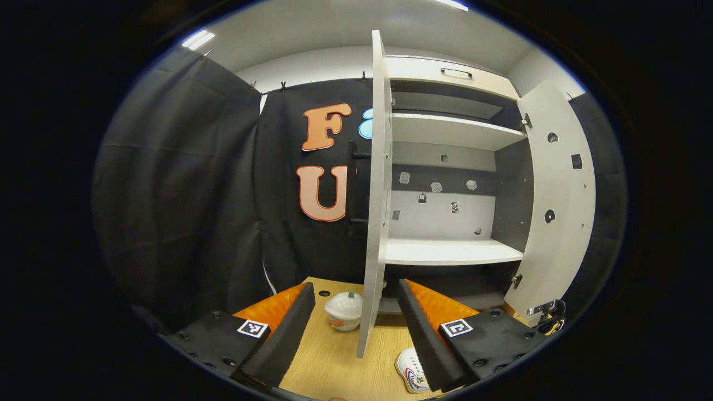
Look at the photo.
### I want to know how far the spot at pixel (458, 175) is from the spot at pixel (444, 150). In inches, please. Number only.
5.3

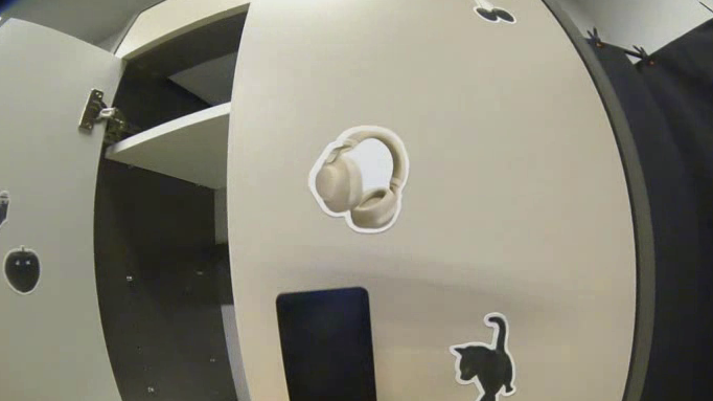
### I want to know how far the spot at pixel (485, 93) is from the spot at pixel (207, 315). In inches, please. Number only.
20.2

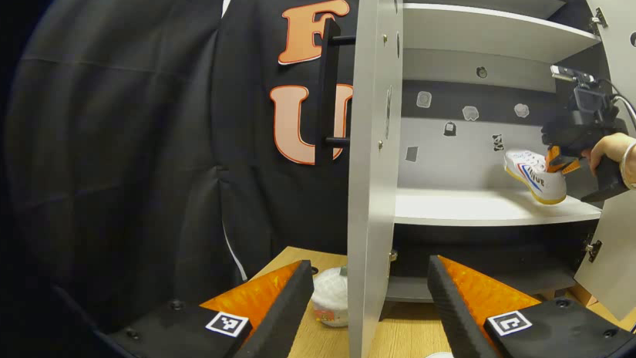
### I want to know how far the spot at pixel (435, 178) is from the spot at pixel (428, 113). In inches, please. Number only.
8.5

